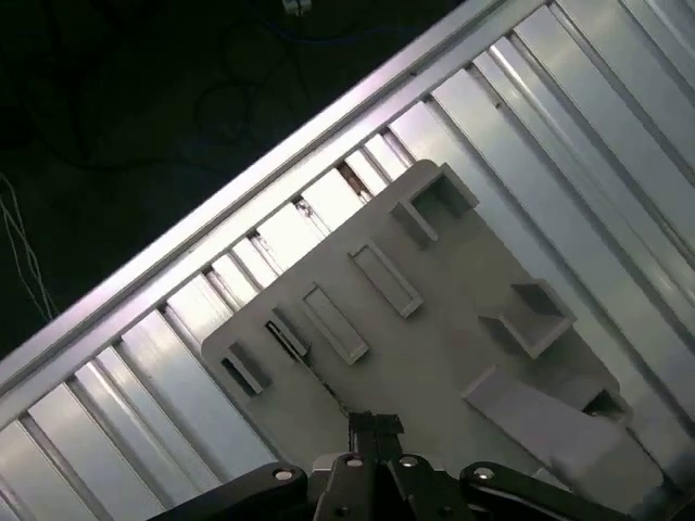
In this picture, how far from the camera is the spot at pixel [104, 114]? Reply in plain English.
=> Seen from the camera, the spot at pixel [104, 114] lies at a depth of 112.7 centimeters.
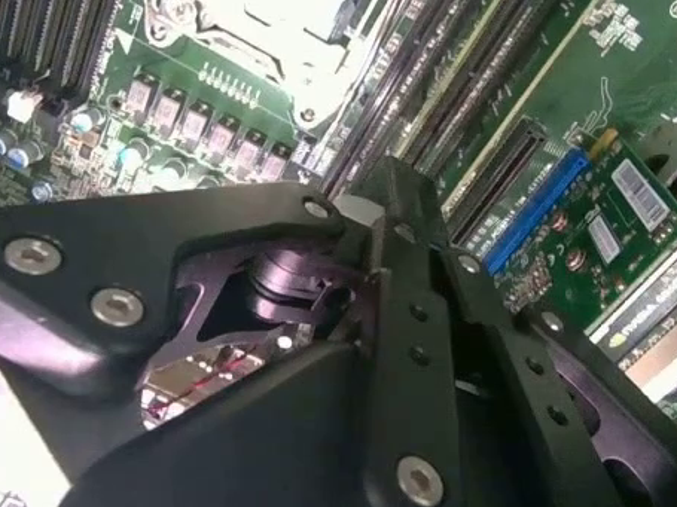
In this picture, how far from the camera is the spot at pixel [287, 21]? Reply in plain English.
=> Seen from the camera, the spot at pixel [287, 21] lies at a depth of 18.1 centimeters.
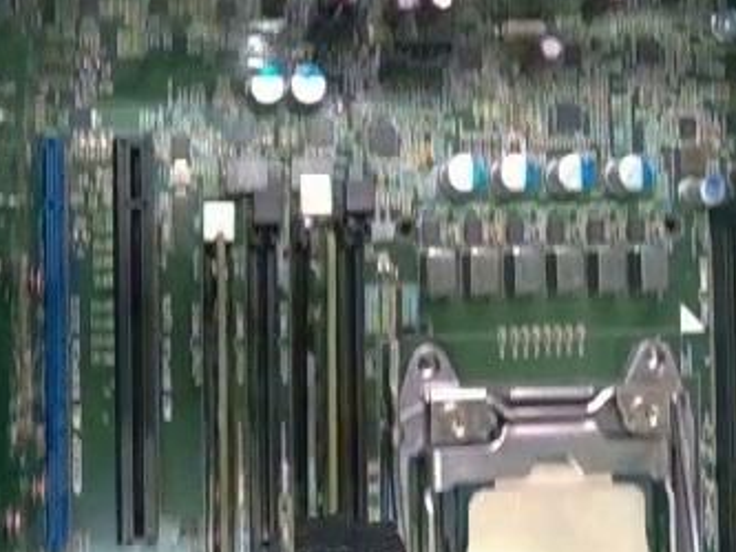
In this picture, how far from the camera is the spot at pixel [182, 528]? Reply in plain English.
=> Seen from the camera, the spot at pixel [182, 528] lies at a depth of 20.1 centimeters.
